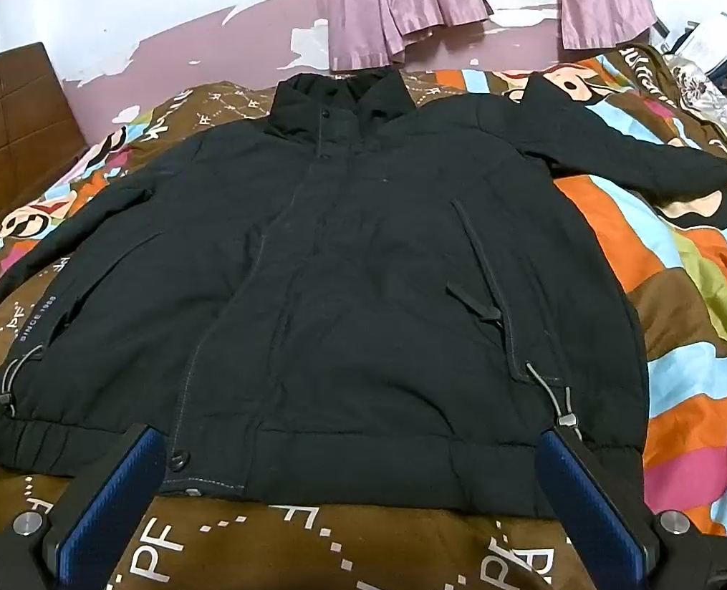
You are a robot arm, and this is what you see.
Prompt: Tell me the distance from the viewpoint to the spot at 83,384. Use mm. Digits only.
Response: 247

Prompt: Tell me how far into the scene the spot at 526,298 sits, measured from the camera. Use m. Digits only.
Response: 0.315

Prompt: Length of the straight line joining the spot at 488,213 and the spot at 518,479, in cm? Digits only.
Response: 25.2

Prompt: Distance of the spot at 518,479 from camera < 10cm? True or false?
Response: false

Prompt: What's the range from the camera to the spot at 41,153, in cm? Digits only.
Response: 108.5

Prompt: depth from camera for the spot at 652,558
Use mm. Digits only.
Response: 55

